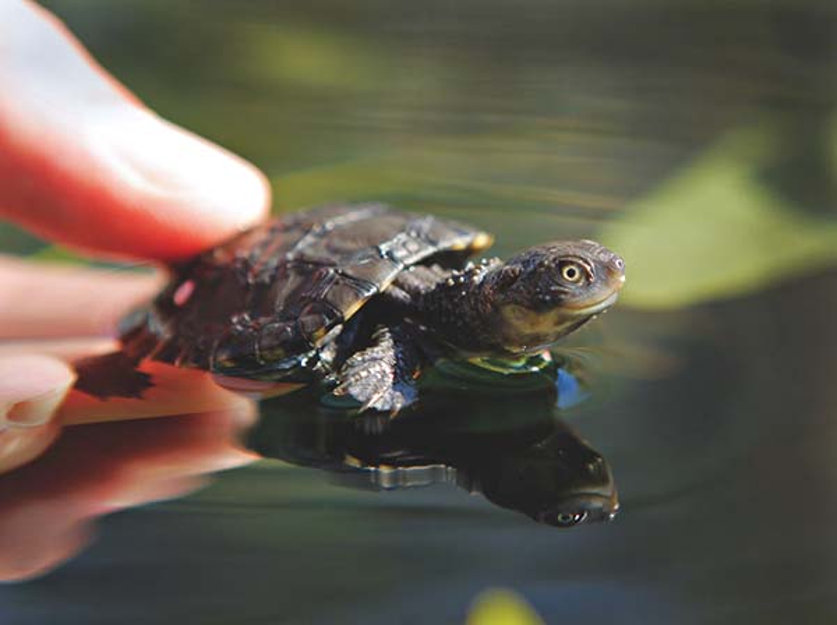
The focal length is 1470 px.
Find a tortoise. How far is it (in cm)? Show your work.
Pixel: (364, 300)
Opposite edges: (122, 325), (624, 279)
Span in the image = √((624 − 122)² + (325 − 279)²) = 504 px
Real span ≈ 3.9 cm
Depth = focal length × real span ÷ span in the image = 1470 × 3.9 ÷ 504 = 11.4 cm
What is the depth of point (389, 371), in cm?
10.6
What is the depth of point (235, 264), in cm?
12.1
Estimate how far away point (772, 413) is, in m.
0.103
